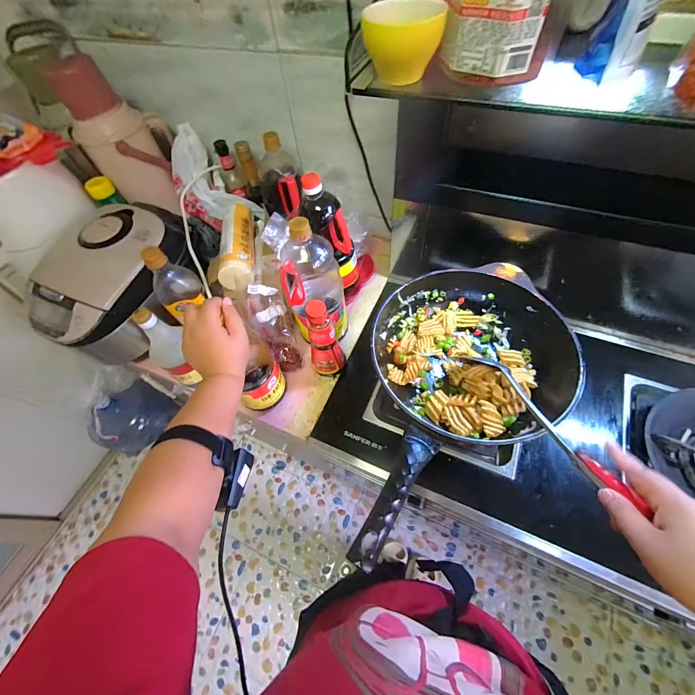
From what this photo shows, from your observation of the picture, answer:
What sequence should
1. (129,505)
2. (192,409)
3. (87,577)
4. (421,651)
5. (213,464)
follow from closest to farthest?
(87,577) → (421,651) → (129,505) → (213,464) → (192,409)

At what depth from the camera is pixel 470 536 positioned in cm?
112.7

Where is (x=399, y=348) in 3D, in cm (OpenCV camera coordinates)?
(10.0, 0.1, 58.5)

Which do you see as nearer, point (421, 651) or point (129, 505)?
point (421, 651)

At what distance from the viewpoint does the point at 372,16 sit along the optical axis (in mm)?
273

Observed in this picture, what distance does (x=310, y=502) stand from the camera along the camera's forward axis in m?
1.241

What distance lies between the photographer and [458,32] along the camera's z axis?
0.886 ft

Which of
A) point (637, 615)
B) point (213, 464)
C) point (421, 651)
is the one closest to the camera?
point (421, 651)

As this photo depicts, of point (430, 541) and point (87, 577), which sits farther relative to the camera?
point (430, 541)

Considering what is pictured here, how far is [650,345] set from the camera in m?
0.638

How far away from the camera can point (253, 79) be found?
61.2cm

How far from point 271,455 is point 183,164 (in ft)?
3.599

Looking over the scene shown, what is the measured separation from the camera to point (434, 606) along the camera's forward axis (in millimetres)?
332

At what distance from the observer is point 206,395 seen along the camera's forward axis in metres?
0.396

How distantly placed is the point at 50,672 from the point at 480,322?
658 mm

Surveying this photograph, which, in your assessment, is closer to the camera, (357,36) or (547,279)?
(357,36)

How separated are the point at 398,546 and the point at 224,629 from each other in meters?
0.661

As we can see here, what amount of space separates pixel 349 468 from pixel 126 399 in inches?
34.74

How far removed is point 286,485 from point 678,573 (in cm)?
122.1

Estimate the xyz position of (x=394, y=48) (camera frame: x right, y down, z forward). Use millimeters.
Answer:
(45, -283, 289)

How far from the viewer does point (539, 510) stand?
20.84 inches

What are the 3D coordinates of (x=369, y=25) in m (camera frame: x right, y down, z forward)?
(0.020, -0.293, 0.278)

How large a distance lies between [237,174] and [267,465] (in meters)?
1.101
